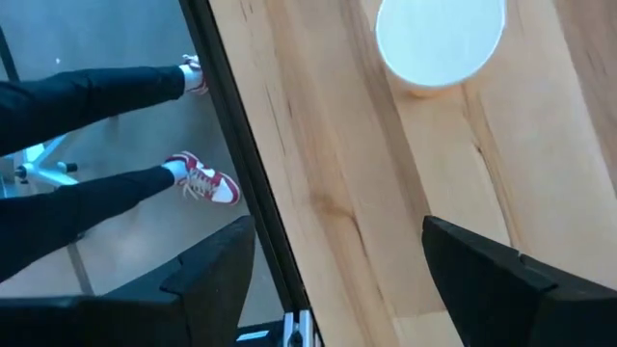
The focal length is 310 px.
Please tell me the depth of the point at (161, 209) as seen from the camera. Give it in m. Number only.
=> 1.295
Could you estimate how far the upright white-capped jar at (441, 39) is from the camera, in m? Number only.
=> 0.115
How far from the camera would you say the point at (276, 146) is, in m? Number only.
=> 0.210
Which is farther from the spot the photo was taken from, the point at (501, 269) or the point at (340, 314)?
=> point at (340, 314)
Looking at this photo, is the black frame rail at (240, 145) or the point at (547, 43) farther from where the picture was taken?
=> black frame rail at (240, 145)
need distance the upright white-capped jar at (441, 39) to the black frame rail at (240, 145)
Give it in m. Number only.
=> 0.146
